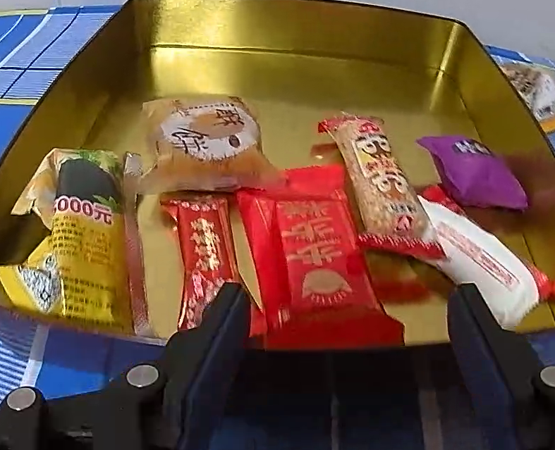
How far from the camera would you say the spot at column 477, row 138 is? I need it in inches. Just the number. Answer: 11.1
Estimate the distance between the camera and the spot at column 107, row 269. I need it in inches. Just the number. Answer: 6.6
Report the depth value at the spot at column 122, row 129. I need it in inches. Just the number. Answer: 10.5
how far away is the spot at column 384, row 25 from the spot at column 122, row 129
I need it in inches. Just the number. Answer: 8.5
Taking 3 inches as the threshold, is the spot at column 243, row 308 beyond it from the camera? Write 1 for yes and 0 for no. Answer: 1
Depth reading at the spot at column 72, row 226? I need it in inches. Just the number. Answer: 6.4
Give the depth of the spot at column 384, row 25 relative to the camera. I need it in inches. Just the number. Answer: 12.4
